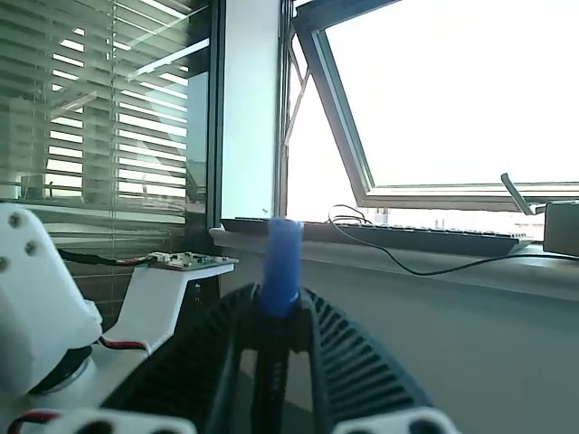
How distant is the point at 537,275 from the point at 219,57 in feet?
2.151

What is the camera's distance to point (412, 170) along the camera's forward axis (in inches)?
32.88

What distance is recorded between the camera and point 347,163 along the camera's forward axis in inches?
34.02

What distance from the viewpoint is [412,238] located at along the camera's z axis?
18.03 inches

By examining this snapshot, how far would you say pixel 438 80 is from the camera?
0.772m

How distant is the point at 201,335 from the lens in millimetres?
103

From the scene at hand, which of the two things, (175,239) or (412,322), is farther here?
(175,239)

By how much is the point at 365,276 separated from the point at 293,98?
48.4 cm

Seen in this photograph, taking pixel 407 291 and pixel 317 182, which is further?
pixel 317 182

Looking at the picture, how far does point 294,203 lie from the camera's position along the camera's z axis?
0.845m

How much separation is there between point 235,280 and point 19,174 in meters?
0.350

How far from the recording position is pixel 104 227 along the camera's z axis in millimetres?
644

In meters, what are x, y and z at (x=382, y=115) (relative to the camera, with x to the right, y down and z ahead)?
(0.170, -0.214, 0.854)

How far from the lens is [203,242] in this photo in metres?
0.761

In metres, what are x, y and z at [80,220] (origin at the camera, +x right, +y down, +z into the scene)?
(-0.333, 0.004, 0.620)

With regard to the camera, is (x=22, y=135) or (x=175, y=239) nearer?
(x=22, y=135)

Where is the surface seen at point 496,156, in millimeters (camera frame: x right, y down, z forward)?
(350, -109, 736)

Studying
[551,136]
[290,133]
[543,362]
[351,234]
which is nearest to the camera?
[543,362]

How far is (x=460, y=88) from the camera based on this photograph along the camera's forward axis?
2.463ft

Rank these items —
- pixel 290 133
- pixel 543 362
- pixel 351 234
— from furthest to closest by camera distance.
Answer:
1. pixel 290 133
2. pixel 351 234
3. pixel 543 362

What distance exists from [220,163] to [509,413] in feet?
1.942

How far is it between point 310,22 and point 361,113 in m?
0.210

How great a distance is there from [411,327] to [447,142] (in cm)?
42.9
